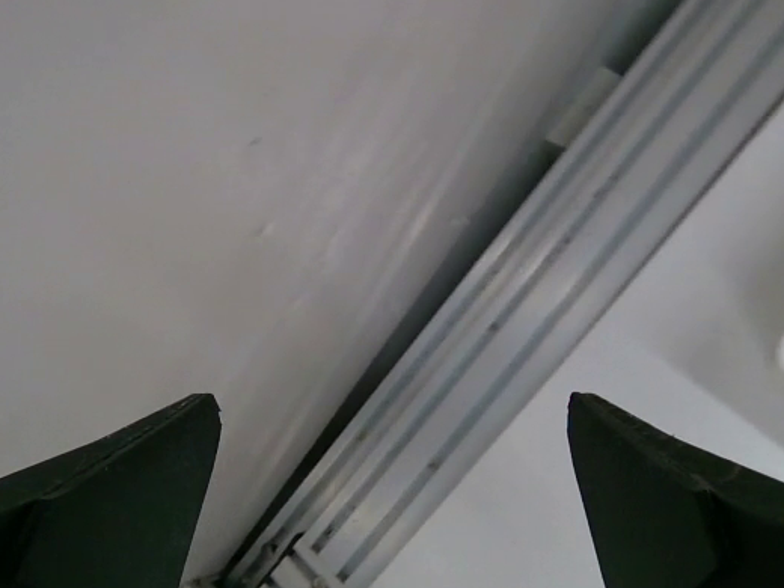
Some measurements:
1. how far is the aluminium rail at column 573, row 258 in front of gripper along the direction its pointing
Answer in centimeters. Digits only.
23.2
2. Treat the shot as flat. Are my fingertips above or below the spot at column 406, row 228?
below
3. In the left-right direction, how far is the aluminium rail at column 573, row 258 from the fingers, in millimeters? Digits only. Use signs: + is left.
-124
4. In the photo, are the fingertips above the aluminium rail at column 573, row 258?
no
